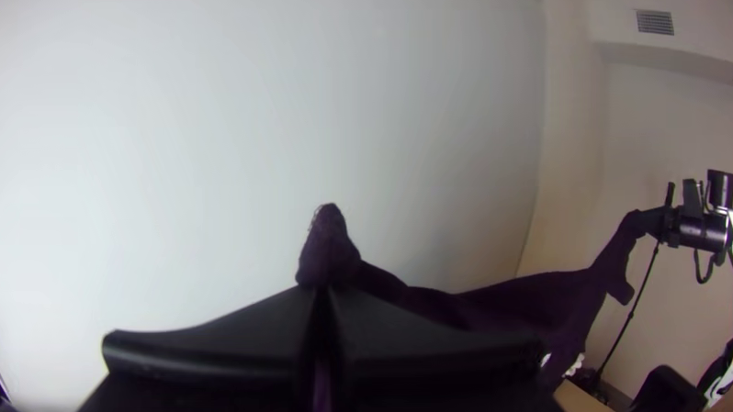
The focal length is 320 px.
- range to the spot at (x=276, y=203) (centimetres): 60.1
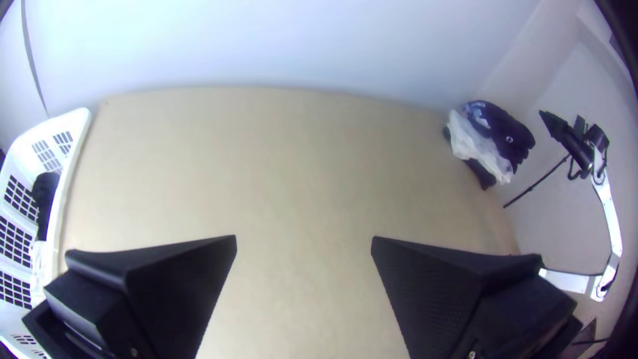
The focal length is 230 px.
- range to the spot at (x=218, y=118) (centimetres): 43.7
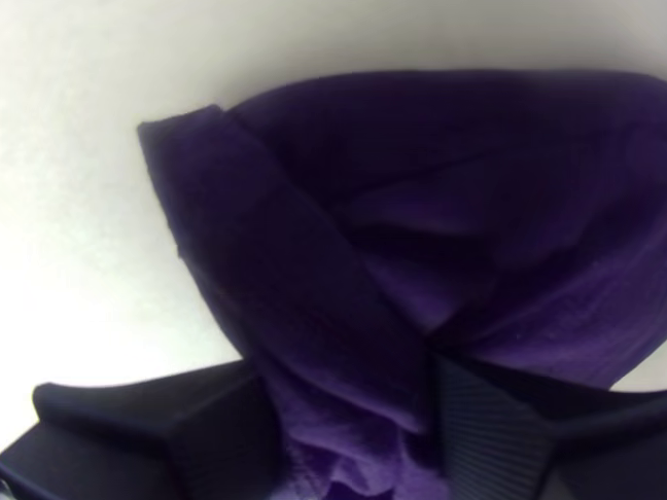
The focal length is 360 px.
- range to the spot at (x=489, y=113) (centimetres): 11.1
